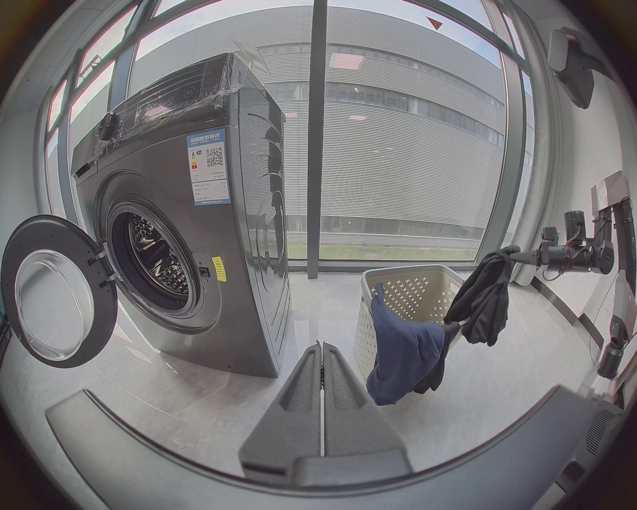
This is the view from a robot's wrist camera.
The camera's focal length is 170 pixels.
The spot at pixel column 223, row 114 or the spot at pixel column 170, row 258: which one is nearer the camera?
the spot at pixel column 223, row 114

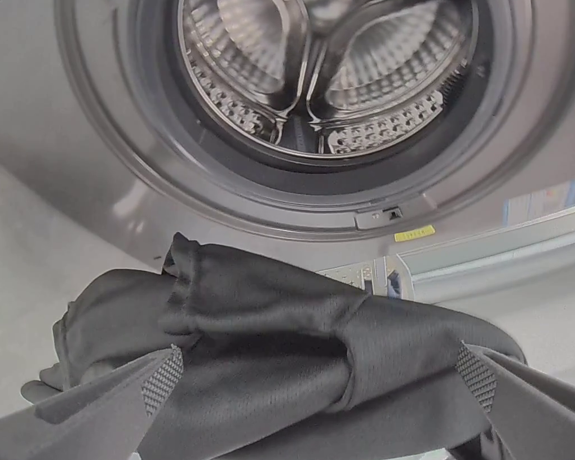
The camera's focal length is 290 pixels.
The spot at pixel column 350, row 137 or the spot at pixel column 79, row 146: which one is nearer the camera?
the spot at pixel column 79, row 146

